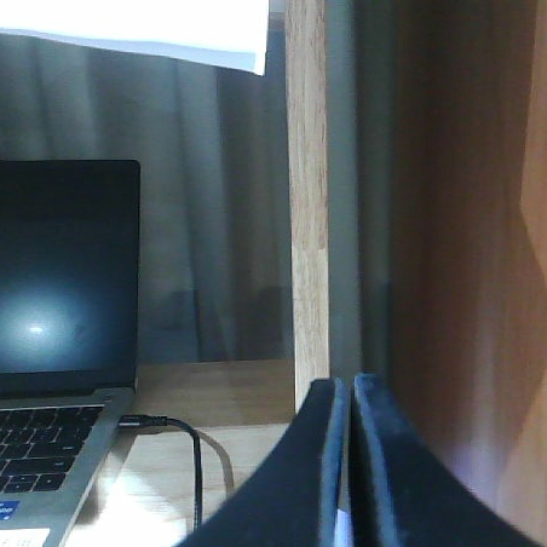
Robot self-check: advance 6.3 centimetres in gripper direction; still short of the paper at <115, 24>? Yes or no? Yes
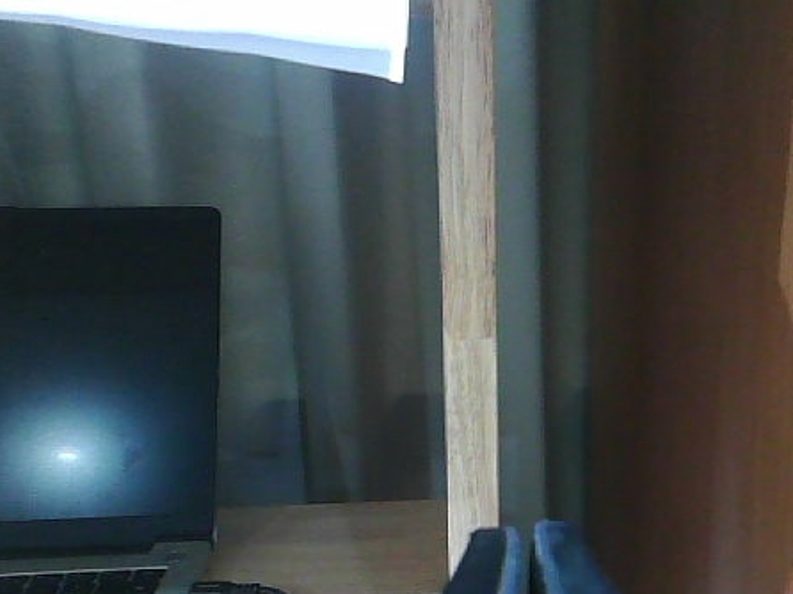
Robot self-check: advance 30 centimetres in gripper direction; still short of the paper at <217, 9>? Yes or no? No
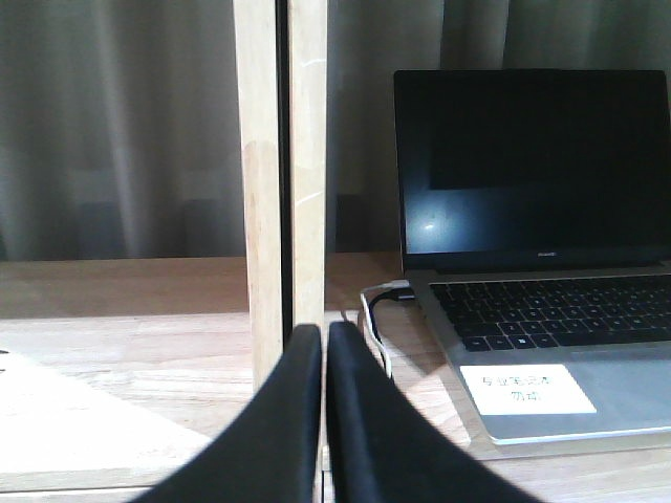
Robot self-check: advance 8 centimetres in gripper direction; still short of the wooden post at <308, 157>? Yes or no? Yes
